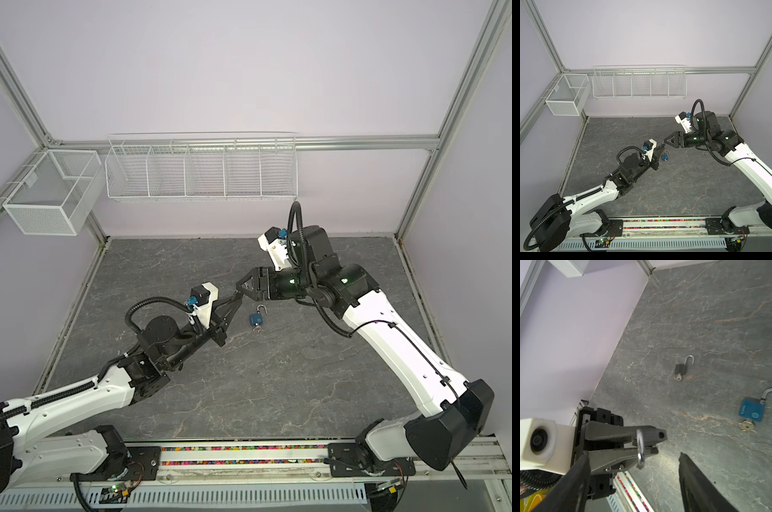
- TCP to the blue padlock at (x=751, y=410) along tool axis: 17.5 cm
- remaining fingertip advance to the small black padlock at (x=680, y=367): 34.4 cm
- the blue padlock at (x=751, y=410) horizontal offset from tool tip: 25.0 cm right
